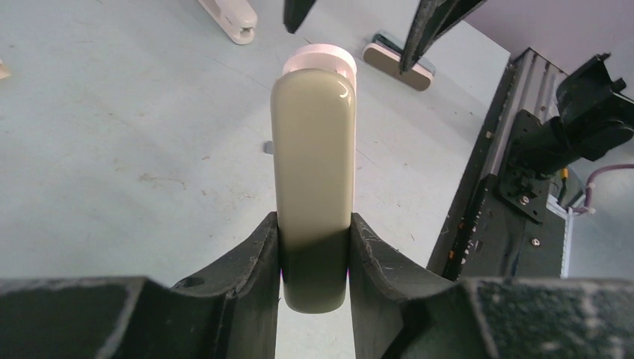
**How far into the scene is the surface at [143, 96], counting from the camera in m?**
0.323 m

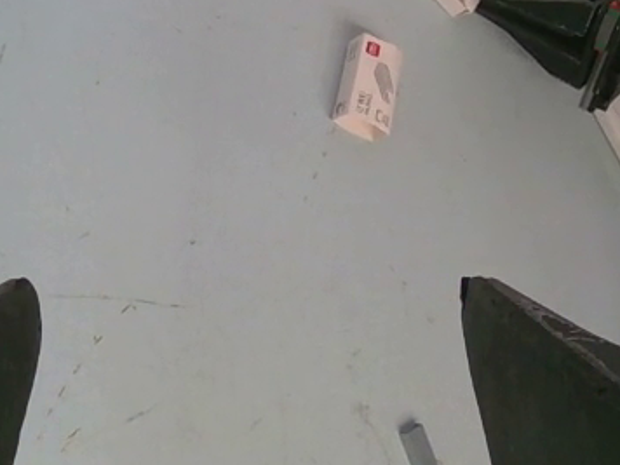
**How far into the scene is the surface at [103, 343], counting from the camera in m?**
0.325 m

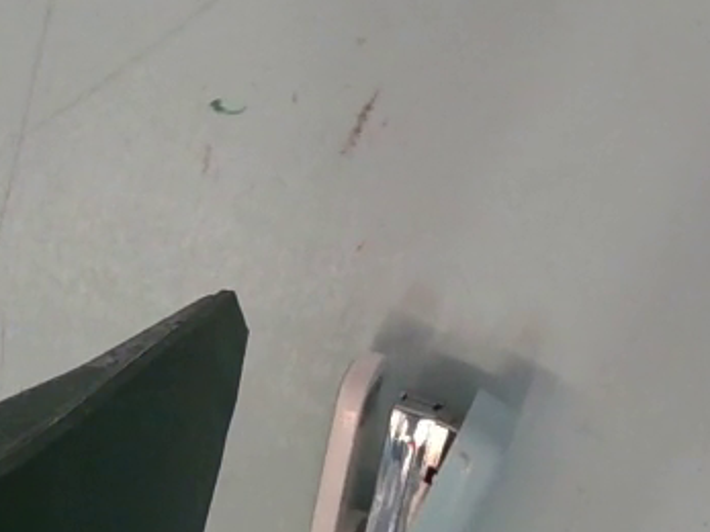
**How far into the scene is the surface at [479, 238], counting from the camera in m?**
0.278 m

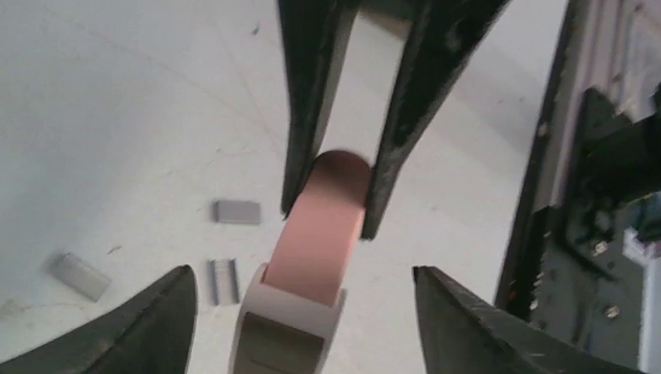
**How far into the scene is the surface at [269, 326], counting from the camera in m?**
0.141 m

